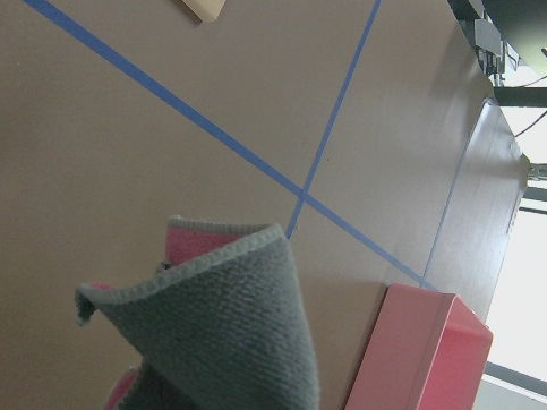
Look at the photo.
[request] Depth estimate for the point at (249, 305), please. Use inches.
[reply] 5.8 inches
[request] Check whether the point at (59, 222) lies at a greater depth than the point at (214, 365).
[reply] yes
[request] I'd like to know which is nearer the camera: the point at (304, 169) or the point at (489, 7).
[reply] the point at (304, 169)
[request] Next, the distance between the point at (301, 24) and the point at (7, 240). Use inches.
[reply] 14.4 inches
[request] What is the distance between the camera and the point at (301, 24) in inches?
[reply] 22.1 inches
[request] How much distance separates the camera from the point at (7, 240) in inches?
[reply] 14.4 inches
[request] How far would I have to move to get from the point at (214, 365) to the point at (249, 305) in a straight line in inches?
[reply] 0.8 inches
